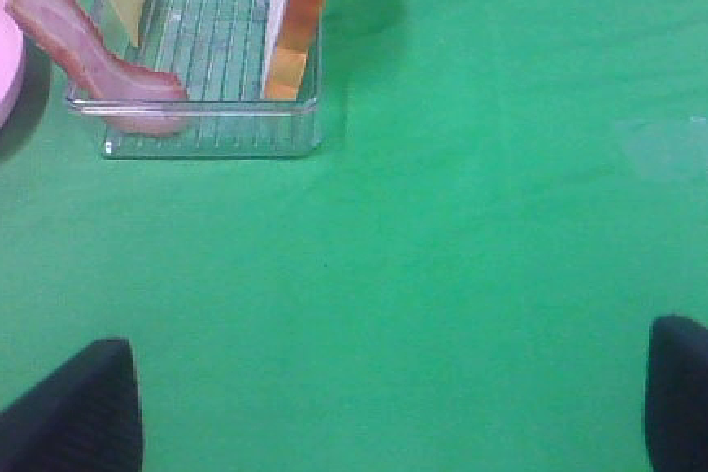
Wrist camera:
> remaining fingertip advance to the bacon at (39, 5) (meters)?
0.322 metres
> The gripper needs to line up with the bacon at (39, 5); what side-to-side move does that take (meters)?
0.167 metres left
> How much up-down offset separates the bacon at (39, 5) from the TCP's approach line in the tool frame (meters)?
0.003 metres up
